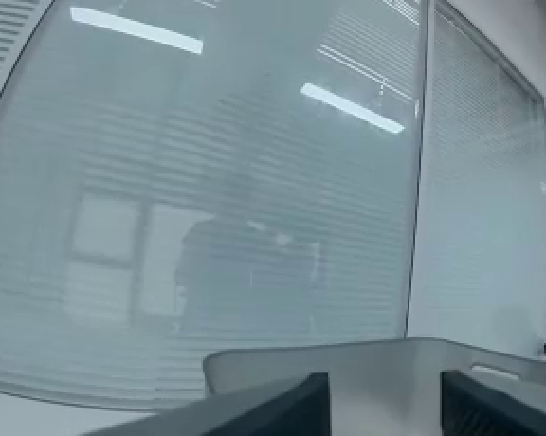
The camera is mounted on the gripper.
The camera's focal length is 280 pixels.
What's farther from the viewpoint: pixel (429, 63) or pixel (289, 226)?
=> pixel (429, 63)
Find out if pixel (181, 279) is farther than 42 centimeters from the camera
Write 1 for yes and 0 for no.
=> 1
Quick one: depth of pixel (247, 256) in cm? Round it.
=> 66
At what distance from the camera does pixel (327, 230) appear in cm? Round it.
=> 72
What's the spatial distance between pixel (188, 109) and pixel (156, 198) in cm? Round it.
=> 20
